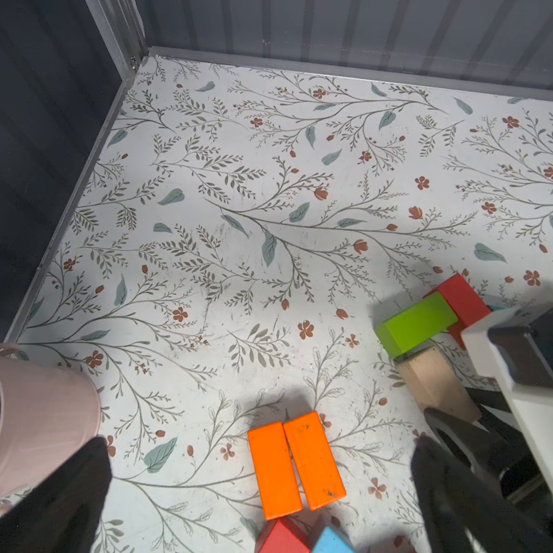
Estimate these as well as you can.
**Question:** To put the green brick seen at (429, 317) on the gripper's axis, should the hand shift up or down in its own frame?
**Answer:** down

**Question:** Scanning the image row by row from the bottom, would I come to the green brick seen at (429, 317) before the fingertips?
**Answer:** no

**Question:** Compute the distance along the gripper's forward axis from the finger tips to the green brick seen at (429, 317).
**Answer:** approx. 167 mm

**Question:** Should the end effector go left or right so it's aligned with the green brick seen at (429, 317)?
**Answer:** right

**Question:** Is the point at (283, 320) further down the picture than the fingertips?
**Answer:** no

